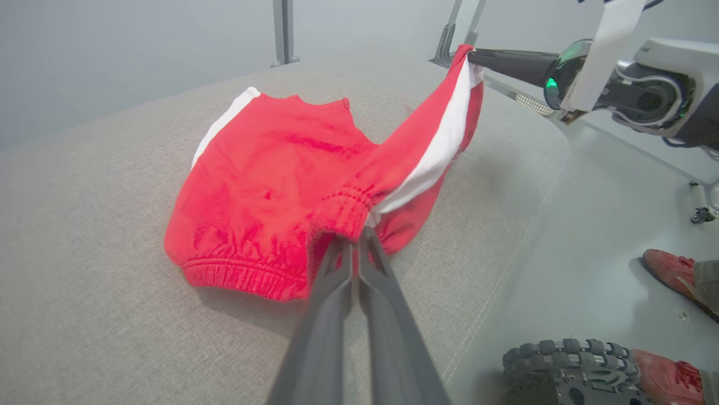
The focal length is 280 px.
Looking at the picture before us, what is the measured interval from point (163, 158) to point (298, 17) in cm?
66.8

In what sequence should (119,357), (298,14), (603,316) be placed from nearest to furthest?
(119,357)
(603,316)
(298,14)

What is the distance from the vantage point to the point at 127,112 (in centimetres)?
33.0

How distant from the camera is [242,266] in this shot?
17.9cm

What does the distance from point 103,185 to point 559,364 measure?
1.880 ft

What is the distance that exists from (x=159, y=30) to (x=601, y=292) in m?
1.103

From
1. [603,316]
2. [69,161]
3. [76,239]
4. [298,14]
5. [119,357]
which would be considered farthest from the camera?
[298,14]

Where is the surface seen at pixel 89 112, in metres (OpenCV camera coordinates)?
(-0.541, -0.205, 0.526)

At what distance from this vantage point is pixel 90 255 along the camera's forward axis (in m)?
0.199

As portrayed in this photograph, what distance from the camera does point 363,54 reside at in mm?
558

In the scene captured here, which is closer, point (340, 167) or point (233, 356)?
point (233, 356)

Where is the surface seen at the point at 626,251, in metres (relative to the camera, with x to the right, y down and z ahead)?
(0.713, 0.099, 0.703)

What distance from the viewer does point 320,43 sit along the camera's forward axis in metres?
0.843

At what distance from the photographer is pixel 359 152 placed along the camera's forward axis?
30.2 centimetres

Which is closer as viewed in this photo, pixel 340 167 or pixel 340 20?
pixel 340 167

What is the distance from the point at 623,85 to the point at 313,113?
0.293 metres

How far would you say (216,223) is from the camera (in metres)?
0.203

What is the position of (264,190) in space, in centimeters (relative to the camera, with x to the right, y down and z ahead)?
(-8.2, -2.0, 24.0)

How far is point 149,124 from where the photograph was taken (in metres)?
0.315

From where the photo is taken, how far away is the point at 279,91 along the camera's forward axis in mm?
397

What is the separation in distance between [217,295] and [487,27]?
1.481m

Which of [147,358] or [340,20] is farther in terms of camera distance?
[340,20]

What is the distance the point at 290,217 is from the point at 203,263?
2.69 inches
